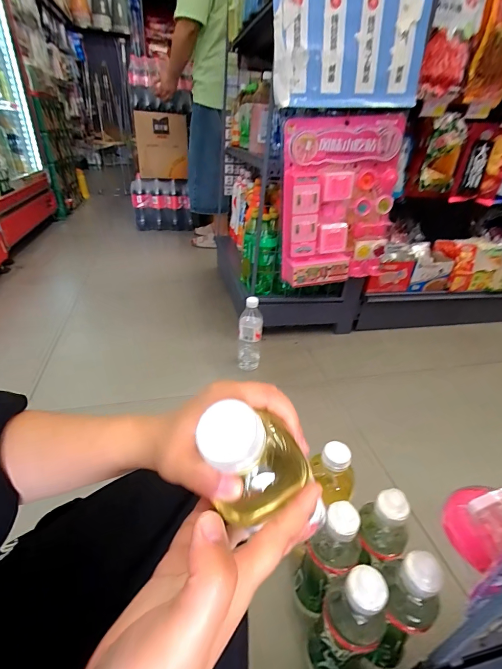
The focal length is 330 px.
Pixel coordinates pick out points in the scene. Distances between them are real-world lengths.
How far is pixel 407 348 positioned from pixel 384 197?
1.592ft

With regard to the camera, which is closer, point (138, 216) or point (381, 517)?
point (381, 517)

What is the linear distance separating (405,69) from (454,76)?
208 mm

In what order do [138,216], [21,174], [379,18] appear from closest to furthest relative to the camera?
[379,18] → [21,174] → [138,216]

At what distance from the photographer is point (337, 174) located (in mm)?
863

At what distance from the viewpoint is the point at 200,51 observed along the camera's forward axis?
4.958 feet

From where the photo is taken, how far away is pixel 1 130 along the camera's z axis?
159.0 cm

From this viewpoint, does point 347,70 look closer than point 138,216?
Yes

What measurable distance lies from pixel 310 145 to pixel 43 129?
1678mm

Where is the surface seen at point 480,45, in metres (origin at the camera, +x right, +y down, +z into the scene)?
(0.607, -0.766, 0.876)

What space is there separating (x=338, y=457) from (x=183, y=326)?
1.130 meters

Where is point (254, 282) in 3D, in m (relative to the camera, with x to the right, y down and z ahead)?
(0.012, -0.164, 1.045)

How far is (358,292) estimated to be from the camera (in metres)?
1.104

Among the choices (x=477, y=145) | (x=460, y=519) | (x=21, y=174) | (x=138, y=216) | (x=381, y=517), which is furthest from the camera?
(x=138, y=216)

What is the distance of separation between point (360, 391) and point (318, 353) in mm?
179

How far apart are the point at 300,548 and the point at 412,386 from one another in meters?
0.655

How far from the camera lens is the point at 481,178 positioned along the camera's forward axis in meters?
1.062

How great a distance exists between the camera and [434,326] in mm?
1263

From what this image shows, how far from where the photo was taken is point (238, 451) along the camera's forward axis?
19.0 cm

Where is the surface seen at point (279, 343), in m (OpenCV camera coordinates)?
(0.097, 0.032, 1.111)

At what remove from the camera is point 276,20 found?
73.2 centimetres

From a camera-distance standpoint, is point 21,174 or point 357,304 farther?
point 21,174

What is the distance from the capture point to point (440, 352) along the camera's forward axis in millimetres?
1097
